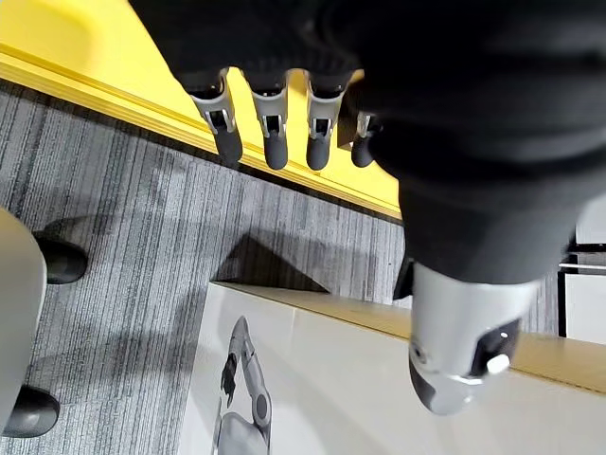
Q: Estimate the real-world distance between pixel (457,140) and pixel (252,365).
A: about 0.416 meters
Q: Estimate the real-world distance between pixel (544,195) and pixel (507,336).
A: about 0.055 meters
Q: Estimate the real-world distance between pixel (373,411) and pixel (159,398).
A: about 0.480 meters
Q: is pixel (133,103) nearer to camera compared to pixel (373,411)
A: no
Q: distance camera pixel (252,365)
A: about 0.404 meters
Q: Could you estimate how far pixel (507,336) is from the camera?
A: about 0.092 meters
